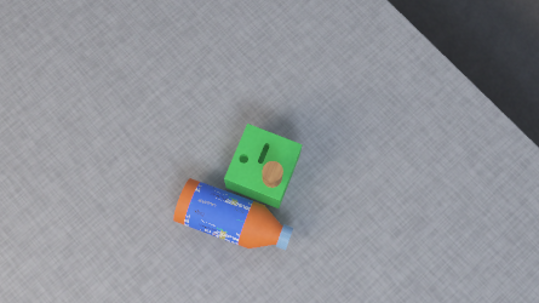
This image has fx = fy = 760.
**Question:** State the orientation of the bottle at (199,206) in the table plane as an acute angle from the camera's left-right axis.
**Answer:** approximately 20 degrees

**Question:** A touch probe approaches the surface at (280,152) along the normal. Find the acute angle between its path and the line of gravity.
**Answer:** approximately 0 degrees

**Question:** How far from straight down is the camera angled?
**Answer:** approximately 14 degrees

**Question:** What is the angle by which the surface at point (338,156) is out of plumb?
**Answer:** approximately 90 degrees

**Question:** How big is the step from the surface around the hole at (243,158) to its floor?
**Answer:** approximately 1.1 centimetres

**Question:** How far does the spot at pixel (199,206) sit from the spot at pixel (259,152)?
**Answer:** approximately 10.2 centimetres

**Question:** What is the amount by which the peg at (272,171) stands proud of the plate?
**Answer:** approximately 3.9 centimetres

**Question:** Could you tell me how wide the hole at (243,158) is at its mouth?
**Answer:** approximately 1.2 centimetres

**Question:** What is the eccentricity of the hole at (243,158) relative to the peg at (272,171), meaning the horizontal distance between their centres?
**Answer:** approximately 4.3 centimetres

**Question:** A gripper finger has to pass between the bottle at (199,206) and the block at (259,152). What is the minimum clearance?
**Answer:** approximately 0.7 centimetres

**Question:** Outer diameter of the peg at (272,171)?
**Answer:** approximately 2.5 centimetres

